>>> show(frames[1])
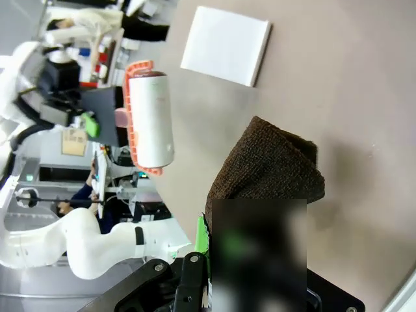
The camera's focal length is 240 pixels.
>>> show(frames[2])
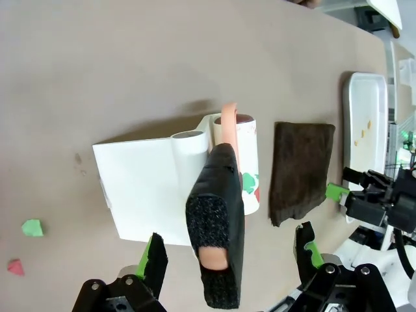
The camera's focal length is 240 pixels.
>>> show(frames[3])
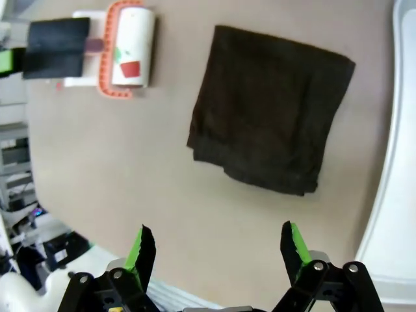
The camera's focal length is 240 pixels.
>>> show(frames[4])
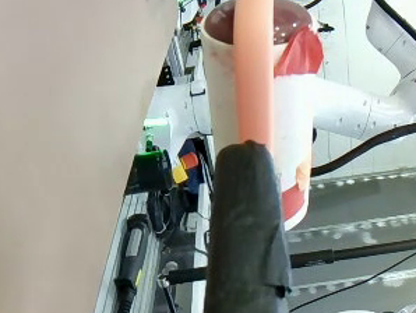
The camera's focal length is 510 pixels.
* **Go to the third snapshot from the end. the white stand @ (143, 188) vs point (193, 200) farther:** The white stand @ (143, 188)
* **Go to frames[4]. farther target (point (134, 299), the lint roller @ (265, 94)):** Point (134, 299)
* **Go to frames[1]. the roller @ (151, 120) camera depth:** 10 inches
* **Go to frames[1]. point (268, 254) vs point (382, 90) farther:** Point (382, 90)
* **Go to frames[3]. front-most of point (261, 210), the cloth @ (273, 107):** The cloth @ (273, 107)
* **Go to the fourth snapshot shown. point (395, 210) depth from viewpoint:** 165 inches
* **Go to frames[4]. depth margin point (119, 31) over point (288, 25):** 17 inches
